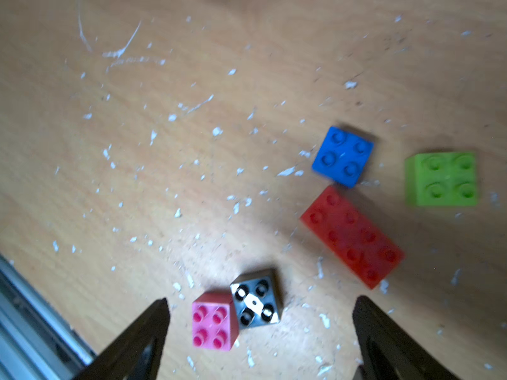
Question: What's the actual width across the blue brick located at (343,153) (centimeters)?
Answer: 3.1 cm

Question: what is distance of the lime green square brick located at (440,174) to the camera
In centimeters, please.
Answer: 13.3 cm

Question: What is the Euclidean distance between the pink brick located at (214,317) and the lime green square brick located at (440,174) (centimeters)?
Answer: 17.9 cm

